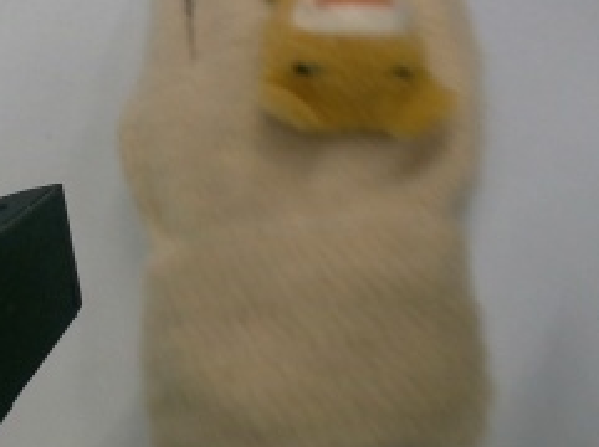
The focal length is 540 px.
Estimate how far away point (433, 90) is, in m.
0.149
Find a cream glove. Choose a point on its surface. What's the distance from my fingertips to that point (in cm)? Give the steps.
Where the fingertips would meet: pixel (356, 228), depth ≈ 11.2 cm
Cream glove: pixel (316, 281), depth ≈ 12.3 cm
Forward = object depth - fingertip depth = 12.3 - 11.2 = 1.1 cm
Right of the fingertips ≈ -0.8 cm
Down from the fingertips ≈ 1.2 cm
Total distance = sqrt(forward^2 + right^2 + down^2) = sqrt(1.1^2 + (-0.8)^2 + 1.2^2) = 1.8 cm
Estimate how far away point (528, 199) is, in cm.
17.2
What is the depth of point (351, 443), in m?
0.114
